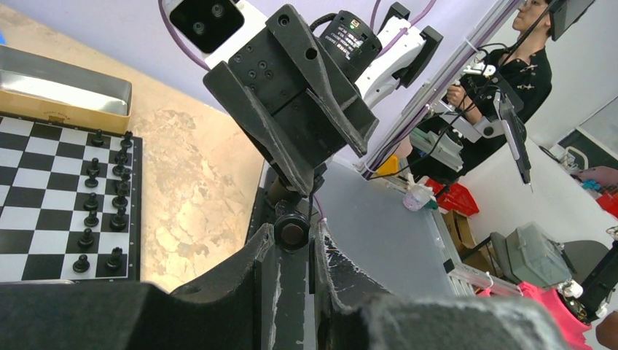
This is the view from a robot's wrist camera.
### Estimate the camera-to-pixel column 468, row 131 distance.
around 80.2 cm

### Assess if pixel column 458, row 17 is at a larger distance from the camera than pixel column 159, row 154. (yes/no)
yes

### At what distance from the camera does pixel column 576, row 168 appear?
around 252.0 cm

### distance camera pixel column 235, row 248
around 50.8 cm

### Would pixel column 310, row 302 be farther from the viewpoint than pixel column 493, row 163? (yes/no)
no

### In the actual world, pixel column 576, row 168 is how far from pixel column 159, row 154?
around 311.3 cm

